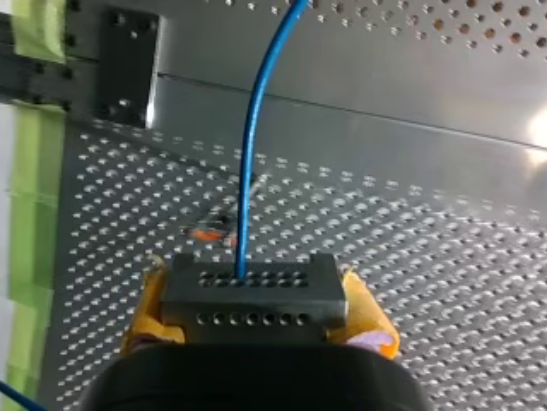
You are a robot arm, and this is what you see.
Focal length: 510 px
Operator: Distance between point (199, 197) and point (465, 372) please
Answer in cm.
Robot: The real-world distance between point (199, 197) and point (465, 372) is approximately 30.1 cm.
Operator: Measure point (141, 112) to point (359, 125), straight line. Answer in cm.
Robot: The Euclidean distance from point (141, 112) to point (359, 125) measures 19.7 cm.
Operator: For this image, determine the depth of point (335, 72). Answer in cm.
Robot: The camera is separated from point (335, 72) by 44.4 cm.
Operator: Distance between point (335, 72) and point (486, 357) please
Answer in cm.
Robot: The segment joining point (335, 72) and point (486, 357) has a length of 29.4 cm.
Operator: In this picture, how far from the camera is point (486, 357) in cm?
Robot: Point (486, 357) sits 48.7 cm from the camera.
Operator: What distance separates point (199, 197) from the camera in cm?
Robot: The camera is separated from point (199, 197) by 48.7 cm.
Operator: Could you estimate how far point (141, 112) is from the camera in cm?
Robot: The distance between the lens and point (141, 112) is 46.9 cm.
